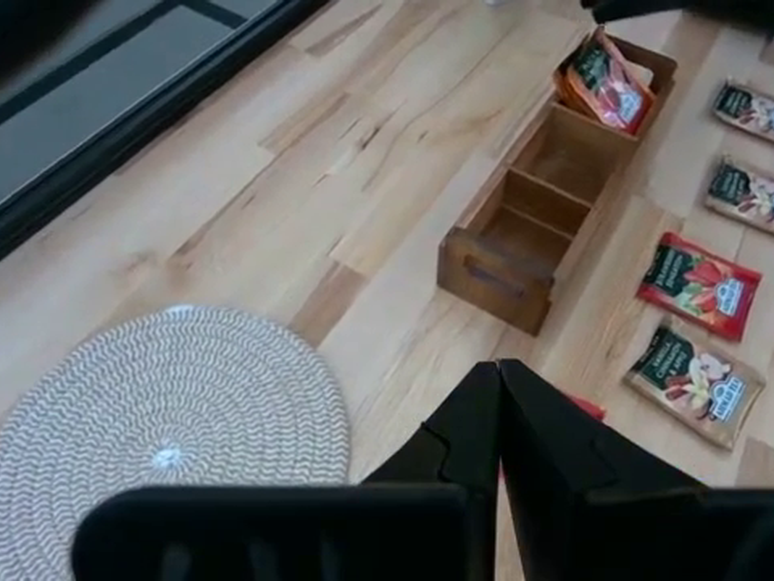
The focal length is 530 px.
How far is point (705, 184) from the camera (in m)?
0.428
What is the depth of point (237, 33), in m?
0.466
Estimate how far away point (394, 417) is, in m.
0.319
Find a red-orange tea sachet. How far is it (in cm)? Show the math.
Pixel: (695, 283)
Opposite edges: (651, 263), (749, 309)
Apparent span = √((749 − 651)² + (309 − 263)²) = 108 px
True span ≈ 7.3 cm
Distance = focal length × true span / apparent span = 530 × 7.3 / 108 = 35.8 cm
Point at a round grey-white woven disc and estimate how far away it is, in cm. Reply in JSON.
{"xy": [194, 401], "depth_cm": 30.9}
